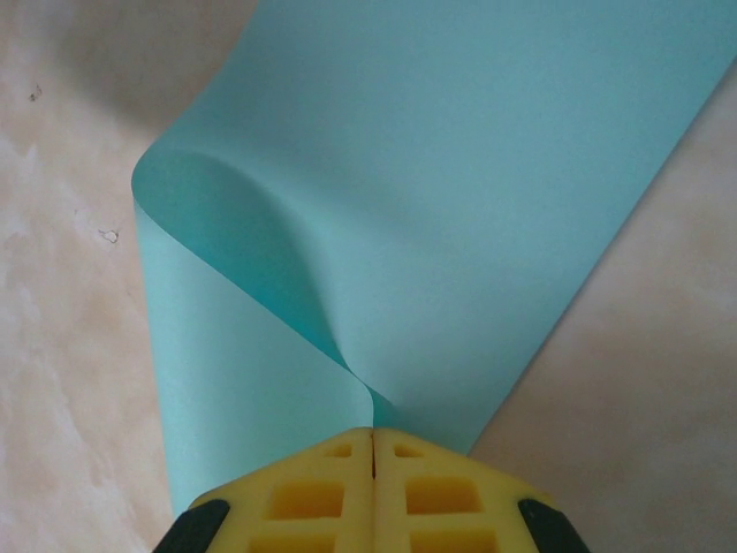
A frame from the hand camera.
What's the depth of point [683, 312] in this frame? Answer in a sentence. The depth is 7.7 centimeters.
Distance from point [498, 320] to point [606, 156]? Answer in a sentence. It comes to 3.6 centimeters.
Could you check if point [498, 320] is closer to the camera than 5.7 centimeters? No.
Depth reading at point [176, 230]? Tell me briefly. Close to 11.1 centimeters.
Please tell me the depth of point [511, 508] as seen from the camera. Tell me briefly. Depth: 6.2 centimeters.
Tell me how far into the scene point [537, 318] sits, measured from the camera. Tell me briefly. Roughly 8.5 centimeters.
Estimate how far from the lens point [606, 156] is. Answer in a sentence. Point [606, 156] sits about 8.2 centimeters away.
